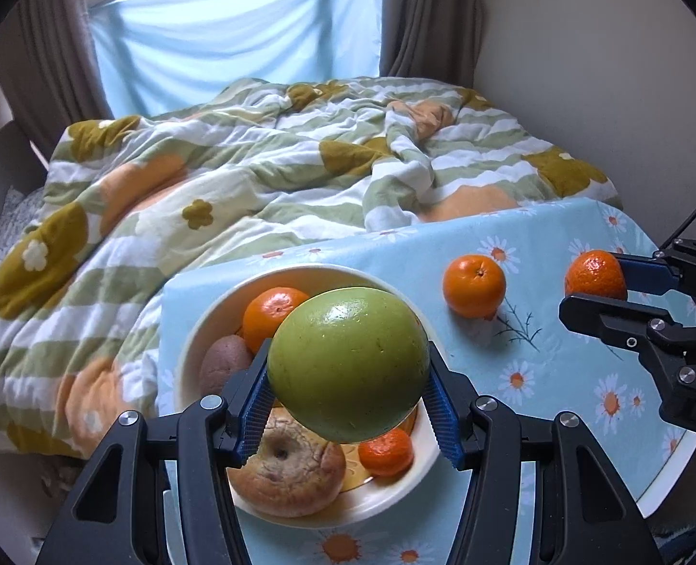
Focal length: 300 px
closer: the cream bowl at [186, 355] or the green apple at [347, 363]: The green apple
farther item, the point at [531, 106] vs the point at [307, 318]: The point at [531, 106]
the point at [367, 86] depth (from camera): 953 mm
